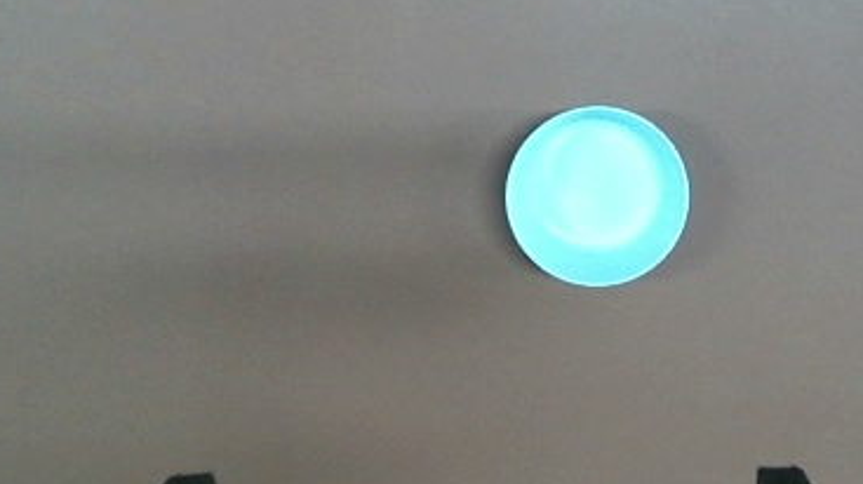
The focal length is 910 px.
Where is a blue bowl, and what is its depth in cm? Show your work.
Position in the image: (598, 184)
Edge pixels: (506, 196), (687, 196)
Size in pixels = 687 - 506 = 181 px
Actual size: about 12.2 cm
Distance from the camera = focal length * actual size / size in pixels = 910 * 12.2 / 181 = 61.3 cm
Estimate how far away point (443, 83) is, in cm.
62.8
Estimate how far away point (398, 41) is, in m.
0.624
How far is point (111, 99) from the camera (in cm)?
63.5
